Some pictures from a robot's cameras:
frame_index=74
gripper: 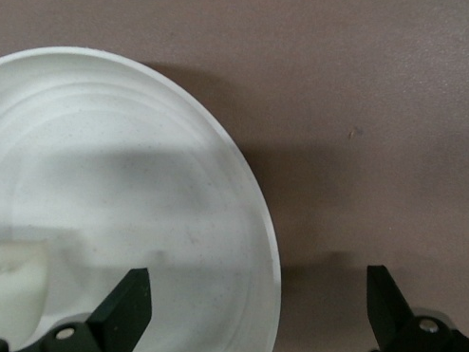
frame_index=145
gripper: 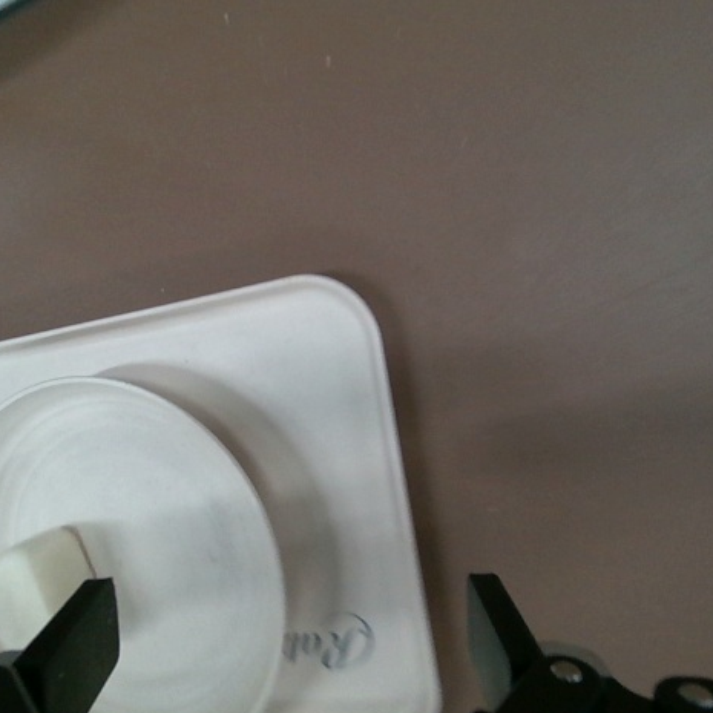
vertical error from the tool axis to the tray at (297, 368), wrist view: 4.7 cm up
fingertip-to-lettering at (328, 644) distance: 13.5 cm
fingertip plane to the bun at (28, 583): 14.5 cm
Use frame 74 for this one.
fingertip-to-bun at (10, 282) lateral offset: 12.8 cm to the left
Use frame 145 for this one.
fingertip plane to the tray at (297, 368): 11.8 cm
